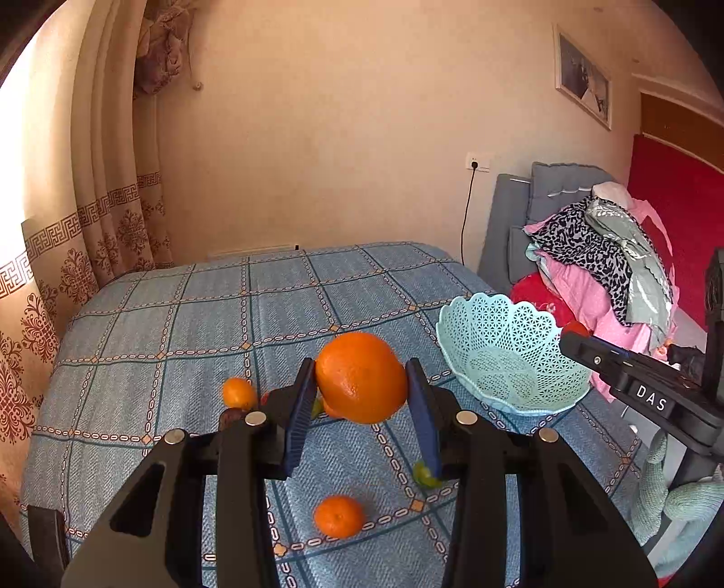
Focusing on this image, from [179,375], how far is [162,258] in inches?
37.26

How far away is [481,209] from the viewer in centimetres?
147.4

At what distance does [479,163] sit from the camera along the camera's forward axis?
4.306ft

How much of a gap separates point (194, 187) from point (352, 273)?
0.899 m

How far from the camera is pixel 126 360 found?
27.8 centimetres

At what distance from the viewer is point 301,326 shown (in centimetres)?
39.1

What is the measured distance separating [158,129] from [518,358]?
1.351 metres

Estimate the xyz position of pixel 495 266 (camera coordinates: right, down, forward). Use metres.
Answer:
(0.834, -0.188, 1.551)

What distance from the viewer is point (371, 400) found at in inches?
4.11

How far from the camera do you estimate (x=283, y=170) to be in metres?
1.059

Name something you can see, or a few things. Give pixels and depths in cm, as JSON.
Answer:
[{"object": "bed", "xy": [180, 316], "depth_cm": 37.1}, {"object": "basket", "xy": [497, 353], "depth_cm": 35.4}]

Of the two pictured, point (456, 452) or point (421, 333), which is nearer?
point (456, 452)

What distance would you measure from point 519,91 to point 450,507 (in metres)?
1.912

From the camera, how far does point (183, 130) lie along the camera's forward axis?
2.644 ft

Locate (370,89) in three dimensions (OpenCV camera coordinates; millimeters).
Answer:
(52, -905, 971)

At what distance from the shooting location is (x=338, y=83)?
91.9cm

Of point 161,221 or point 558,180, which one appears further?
point 558,180

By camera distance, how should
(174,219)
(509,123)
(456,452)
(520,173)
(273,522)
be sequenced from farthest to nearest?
(520,173) > (509,123) > (174,219) > (273,522) > (456,452)
